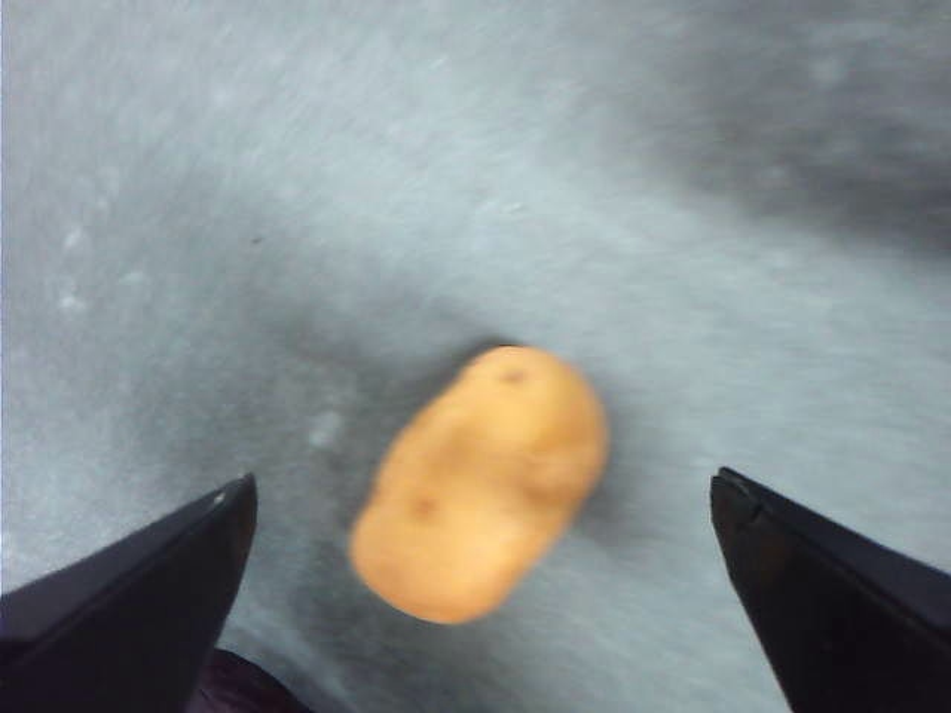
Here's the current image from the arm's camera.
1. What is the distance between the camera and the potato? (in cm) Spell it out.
Twenty centimetres.
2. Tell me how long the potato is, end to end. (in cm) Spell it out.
Ten centimetres.
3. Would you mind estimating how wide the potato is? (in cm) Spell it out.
Six centimetres.
